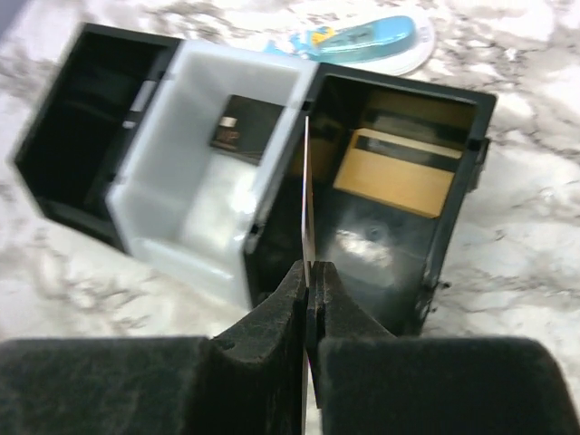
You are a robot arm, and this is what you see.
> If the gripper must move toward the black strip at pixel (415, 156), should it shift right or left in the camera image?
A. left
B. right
B
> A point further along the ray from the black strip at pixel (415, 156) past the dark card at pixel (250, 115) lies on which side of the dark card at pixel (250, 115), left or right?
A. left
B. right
A
